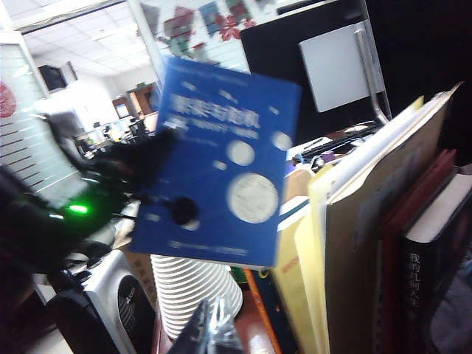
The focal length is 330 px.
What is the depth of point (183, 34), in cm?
273.9
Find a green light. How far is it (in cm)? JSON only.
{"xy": [79, 209], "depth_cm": 33.8}
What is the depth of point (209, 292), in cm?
62.8
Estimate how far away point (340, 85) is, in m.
1.099
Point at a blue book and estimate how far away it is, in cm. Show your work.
Position in the image: (215, 192)
Opposite edges: (201, 259), (239, 72)
Span in pixels = sqrt((239 - 201)**2 + (259 - 72)**2) = 191 px
True span ~ 22.1 cm
Depth = focal length * true span / span in pixels = 330 * 22.1 / 191 = 38.2 cm
